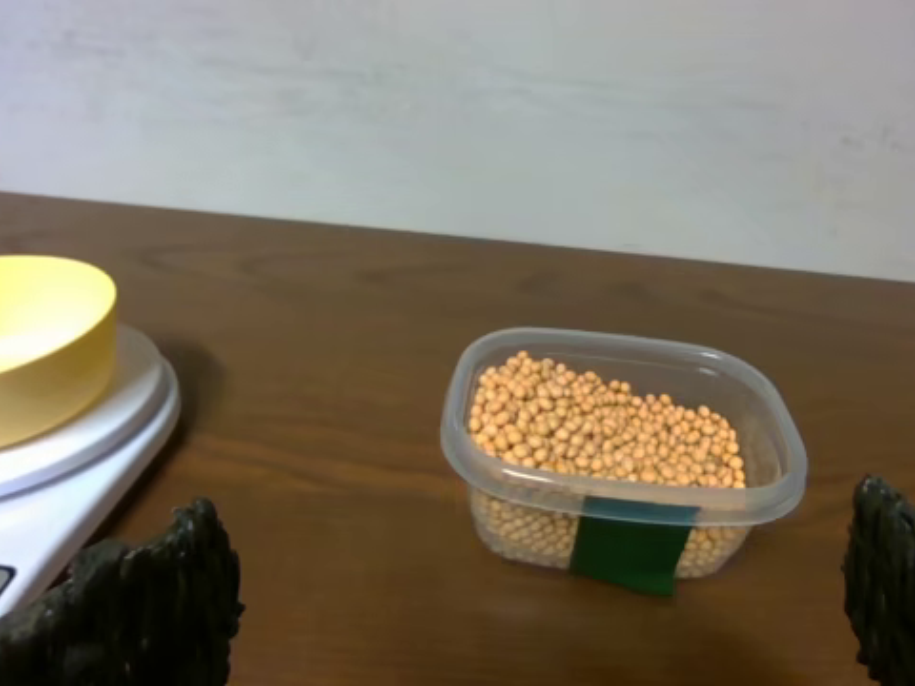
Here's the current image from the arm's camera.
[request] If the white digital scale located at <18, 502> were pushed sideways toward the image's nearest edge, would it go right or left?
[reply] left
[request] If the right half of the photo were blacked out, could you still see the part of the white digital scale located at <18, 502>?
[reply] yes
